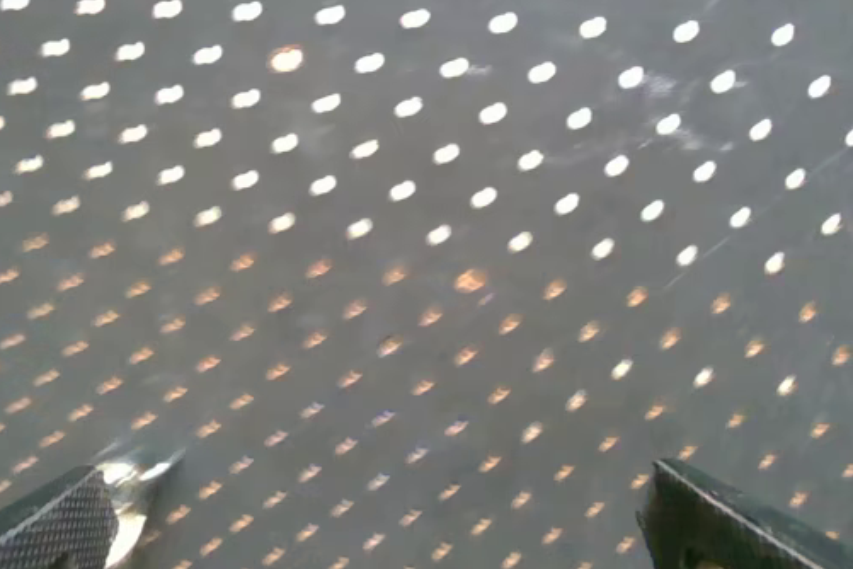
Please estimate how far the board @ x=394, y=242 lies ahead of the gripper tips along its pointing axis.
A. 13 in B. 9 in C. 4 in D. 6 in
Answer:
C.
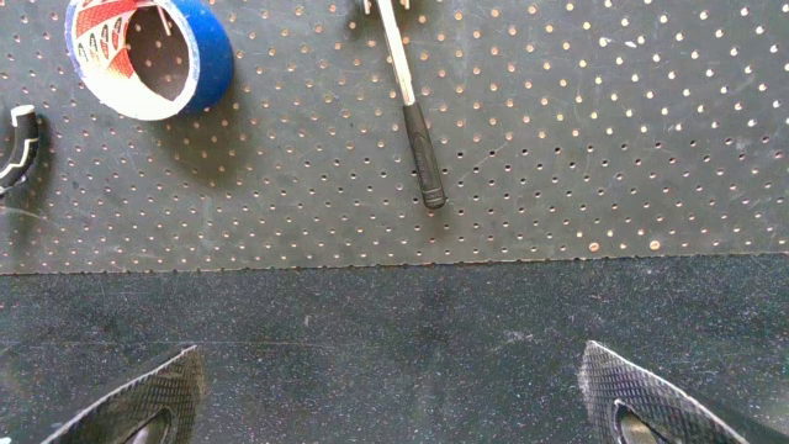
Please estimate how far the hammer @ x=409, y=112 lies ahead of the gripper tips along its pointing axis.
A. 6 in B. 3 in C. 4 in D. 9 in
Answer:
D.
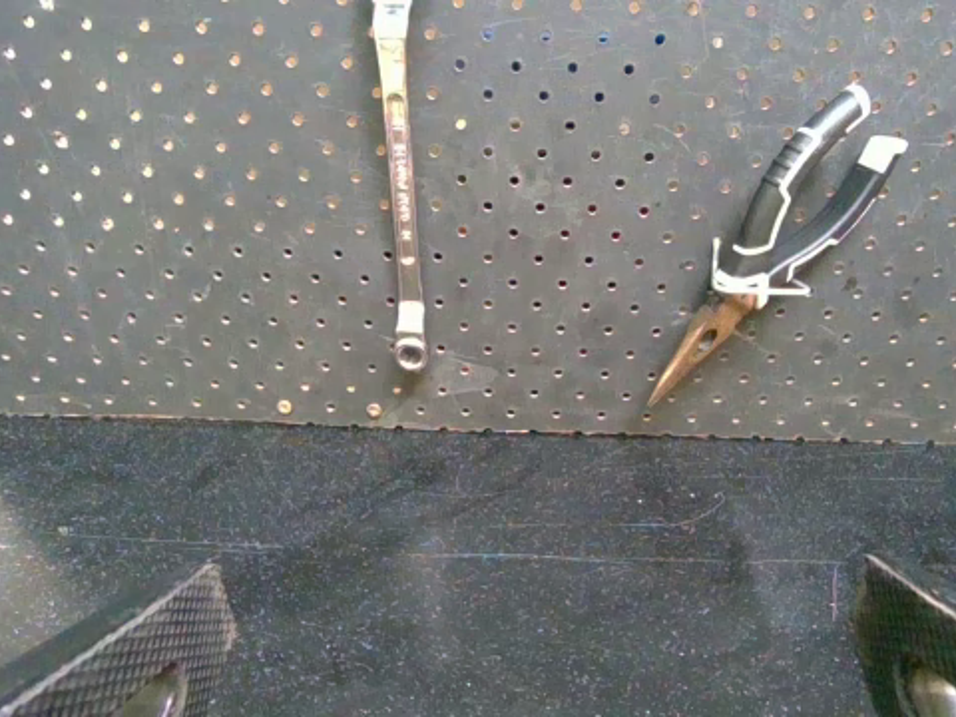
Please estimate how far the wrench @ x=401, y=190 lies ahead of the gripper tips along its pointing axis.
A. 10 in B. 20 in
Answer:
A.
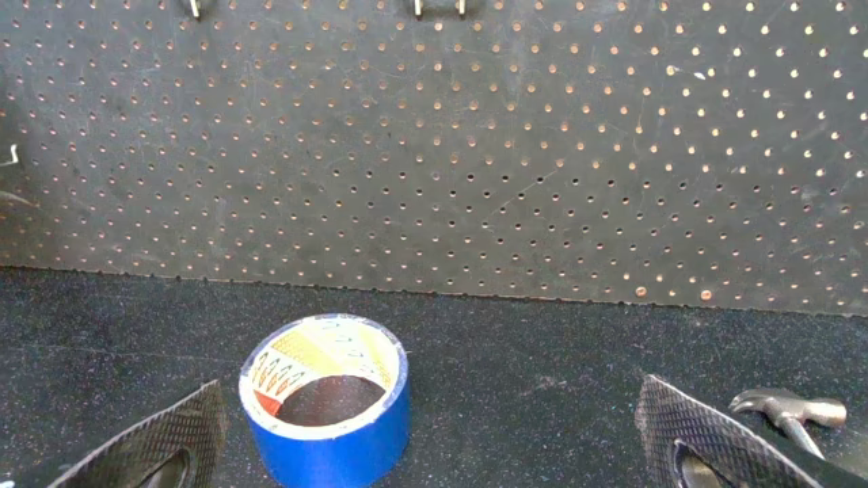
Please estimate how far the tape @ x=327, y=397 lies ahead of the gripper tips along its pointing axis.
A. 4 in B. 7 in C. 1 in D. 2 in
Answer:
A.
